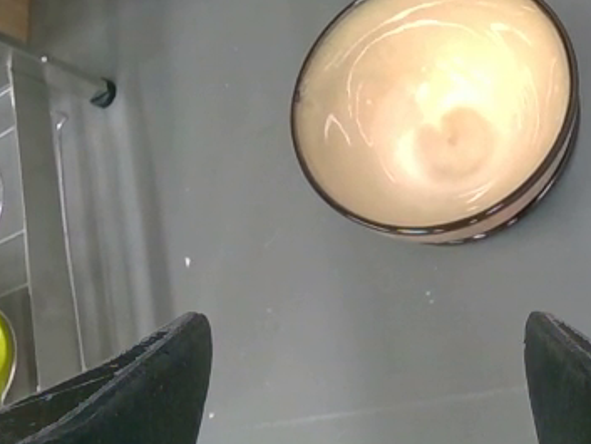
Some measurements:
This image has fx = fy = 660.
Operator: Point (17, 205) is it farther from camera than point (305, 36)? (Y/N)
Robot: Y.
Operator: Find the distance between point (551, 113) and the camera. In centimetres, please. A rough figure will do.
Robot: 27 centimeters.
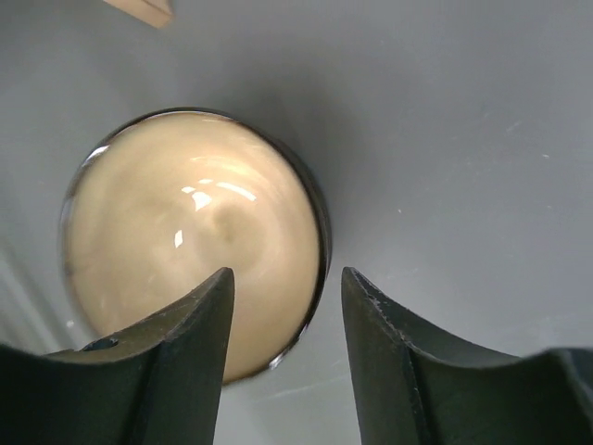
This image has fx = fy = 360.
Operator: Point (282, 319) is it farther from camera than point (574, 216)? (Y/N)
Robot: N.
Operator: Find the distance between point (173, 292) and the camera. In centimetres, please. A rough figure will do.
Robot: 21 centimeters.
